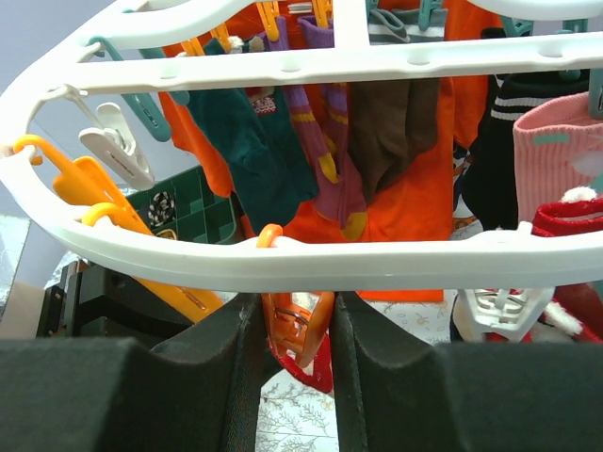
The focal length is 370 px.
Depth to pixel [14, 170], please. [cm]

12.3

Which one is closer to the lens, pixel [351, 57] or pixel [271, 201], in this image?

pixel [351, 57]

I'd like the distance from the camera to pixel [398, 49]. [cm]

17.8

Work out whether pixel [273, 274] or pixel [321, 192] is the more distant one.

pixel [321, 192]

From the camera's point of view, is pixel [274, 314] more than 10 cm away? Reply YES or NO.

YES

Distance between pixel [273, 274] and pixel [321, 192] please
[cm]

46.9

